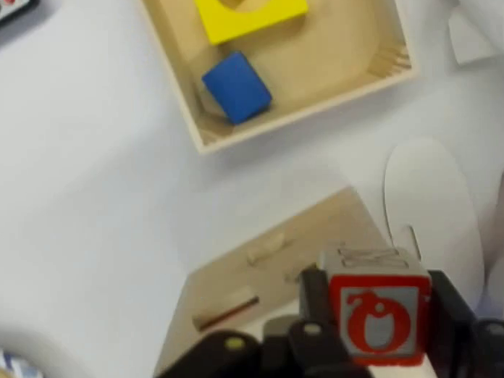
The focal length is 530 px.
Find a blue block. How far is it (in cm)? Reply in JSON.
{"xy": [232, 82], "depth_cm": 31.4}
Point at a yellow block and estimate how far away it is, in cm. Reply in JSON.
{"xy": [227, 22], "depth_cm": 29.1}
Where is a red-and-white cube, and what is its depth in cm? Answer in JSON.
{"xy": [377, 276], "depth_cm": 15.6}
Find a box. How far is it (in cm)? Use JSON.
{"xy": [326, 57], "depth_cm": 33.4}
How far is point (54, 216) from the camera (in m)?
0.370
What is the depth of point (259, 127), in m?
0.289
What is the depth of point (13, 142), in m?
0.350
